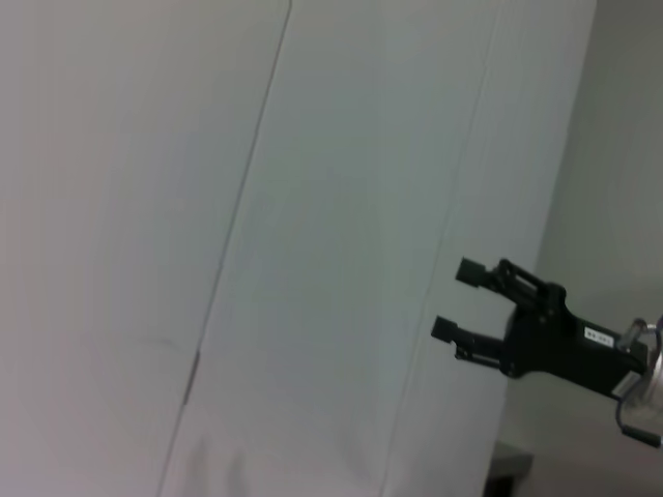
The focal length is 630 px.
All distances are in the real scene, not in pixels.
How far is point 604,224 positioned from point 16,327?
91.2 centimetres

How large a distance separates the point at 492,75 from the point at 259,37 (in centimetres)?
42.3

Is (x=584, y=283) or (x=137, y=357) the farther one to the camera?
(x=584, y=283)

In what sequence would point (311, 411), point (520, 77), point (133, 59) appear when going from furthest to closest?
point (520, 77) → point (311, 411) → point (133, 59)

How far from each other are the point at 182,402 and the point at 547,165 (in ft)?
2.439

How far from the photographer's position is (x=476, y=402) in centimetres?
95.3

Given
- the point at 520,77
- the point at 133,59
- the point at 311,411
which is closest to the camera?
the point at 133,59

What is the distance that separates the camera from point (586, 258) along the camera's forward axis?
3.456ft

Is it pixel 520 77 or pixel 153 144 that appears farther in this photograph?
pixel 520 77

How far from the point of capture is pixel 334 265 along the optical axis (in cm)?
66.8

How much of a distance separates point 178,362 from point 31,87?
24.3cm

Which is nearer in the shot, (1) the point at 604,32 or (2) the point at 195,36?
(2) the point at 195,36

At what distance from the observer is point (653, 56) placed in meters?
1.044

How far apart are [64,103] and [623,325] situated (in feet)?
2.933

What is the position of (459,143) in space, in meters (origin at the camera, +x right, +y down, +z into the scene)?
(0.175, -0.141, 0.824)

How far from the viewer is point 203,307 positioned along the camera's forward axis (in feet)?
1.792

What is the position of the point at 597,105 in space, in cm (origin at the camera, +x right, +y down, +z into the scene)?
(45.9, -24.7, 107.4)

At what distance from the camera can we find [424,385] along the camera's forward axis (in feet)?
2.744

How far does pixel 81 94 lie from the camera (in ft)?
1.460

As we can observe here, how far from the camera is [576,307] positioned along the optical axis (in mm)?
1053

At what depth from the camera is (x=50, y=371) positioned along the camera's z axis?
17.81 inches

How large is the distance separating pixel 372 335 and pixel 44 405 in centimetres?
38.2

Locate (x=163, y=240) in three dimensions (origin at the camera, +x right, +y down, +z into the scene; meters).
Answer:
(-0.130, -0.008, 0.509)
